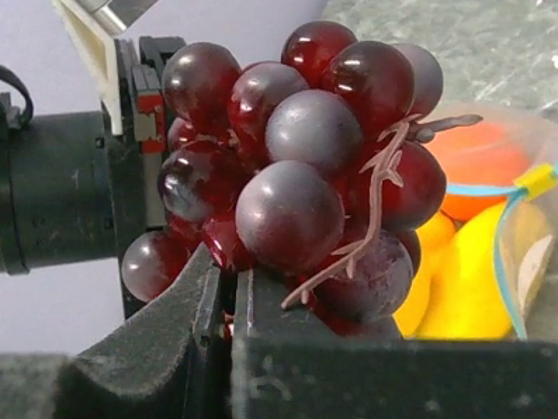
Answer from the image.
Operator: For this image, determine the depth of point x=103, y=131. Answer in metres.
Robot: 0.210 meters
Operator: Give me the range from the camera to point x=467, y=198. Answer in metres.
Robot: 0.404 meters
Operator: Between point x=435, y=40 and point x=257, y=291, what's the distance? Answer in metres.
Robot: 0.525 meters
